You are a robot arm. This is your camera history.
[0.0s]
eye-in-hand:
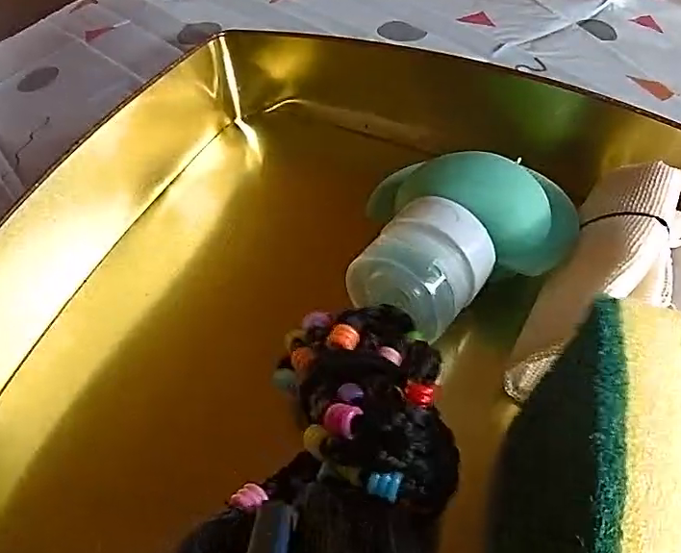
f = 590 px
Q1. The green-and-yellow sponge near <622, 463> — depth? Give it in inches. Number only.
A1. 3.8

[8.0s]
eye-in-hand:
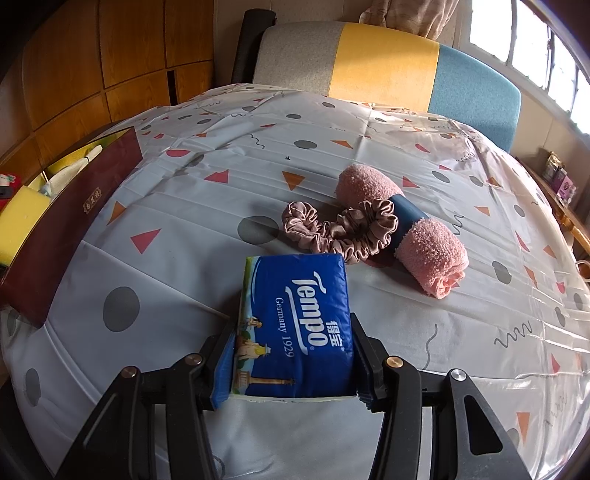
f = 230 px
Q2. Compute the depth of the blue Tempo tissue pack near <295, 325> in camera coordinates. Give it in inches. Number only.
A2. 3.7

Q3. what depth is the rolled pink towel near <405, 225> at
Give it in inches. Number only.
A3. 5.5

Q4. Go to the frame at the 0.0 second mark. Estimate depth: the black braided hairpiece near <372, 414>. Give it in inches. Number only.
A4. 5.0

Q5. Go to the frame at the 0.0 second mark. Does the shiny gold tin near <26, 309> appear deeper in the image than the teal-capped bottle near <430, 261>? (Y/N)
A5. Y

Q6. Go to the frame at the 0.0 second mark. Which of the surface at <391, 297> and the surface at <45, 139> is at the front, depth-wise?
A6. surface at <391, 297>

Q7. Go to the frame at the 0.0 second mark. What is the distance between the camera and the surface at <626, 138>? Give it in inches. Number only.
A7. 8.5

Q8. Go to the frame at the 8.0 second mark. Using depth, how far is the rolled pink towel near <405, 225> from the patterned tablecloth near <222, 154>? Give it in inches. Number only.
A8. 8.4

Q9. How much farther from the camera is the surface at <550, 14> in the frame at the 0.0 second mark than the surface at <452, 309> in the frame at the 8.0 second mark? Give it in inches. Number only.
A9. 9.4

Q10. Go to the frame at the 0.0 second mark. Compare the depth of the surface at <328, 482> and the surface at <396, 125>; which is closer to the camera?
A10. surface at <328, 482>

